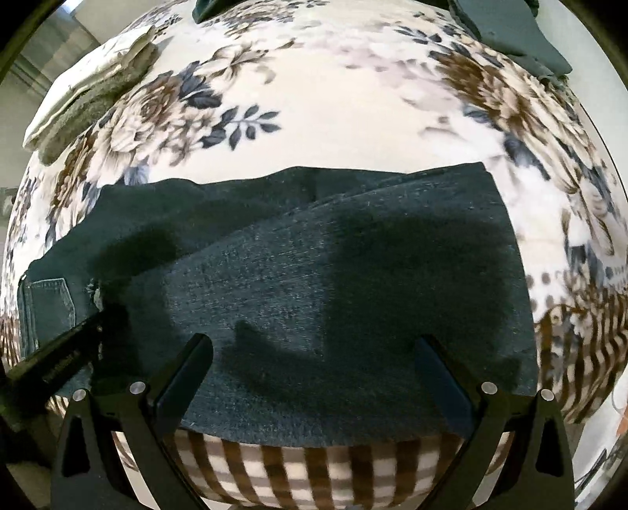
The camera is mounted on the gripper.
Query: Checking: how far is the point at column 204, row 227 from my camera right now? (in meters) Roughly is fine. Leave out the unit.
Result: 0.14
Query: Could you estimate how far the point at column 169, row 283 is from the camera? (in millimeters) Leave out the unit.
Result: 133
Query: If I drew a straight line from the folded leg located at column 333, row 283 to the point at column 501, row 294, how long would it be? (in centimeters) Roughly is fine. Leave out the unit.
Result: 9
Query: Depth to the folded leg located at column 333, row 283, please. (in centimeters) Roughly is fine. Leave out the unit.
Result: 12
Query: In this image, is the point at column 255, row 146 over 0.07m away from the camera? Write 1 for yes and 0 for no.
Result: 1
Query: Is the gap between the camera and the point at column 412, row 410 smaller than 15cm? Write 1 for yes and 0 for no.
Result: 1
